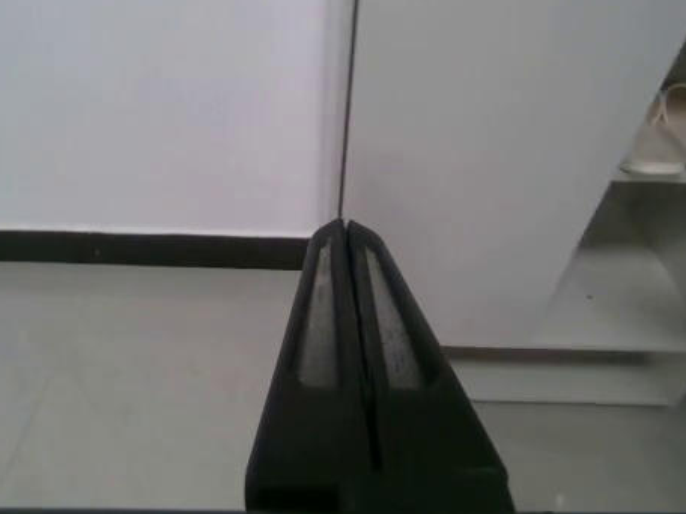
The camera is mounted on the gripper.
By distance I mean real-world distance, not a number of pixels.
From the point at column 539, row 475 to the point at column 656, row 349 it is 8.0 in.
From the point at column 591, row 399 to the point at column 122, row 412 it is 24.6 in.
From the point at column 515, row 316 to the point at column 482, row 161 it is 8.3 in.
Comparing the point at column 656, row 349 and the point at column 458, row 107, the more distant object is the point at column 656, row 349.
In this image, the depth of the point at column 591, row 399 is roughly 27.0 in.
Seen from the camera, the point at column 515, row 316 lies at a depth of 21.5 in.
